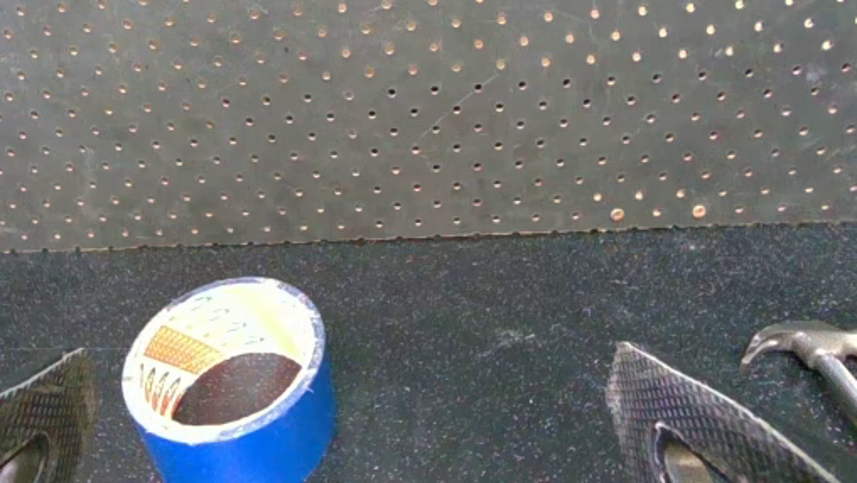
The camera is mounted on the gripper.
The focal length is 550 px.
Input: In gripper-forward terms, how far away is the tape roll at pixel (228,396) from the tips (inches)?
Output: 4.8 inches
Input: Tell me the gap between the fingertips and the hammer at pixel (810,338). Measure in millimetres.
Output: 282 millimetres
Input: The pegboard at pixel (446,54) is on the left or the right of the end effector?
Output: right
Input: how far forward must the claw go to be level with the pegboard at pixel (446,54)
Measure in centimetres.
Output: 24.8 centimetres
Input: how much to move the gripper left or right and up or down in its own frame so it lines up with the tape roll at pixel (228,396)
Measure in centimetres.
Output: left 6.5 centimetres, then down 15.4 centimetres
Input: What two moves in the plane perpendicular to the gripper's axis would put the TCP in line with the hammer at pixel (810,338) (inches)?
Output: right 8.7 inches, then down 4.7 inches
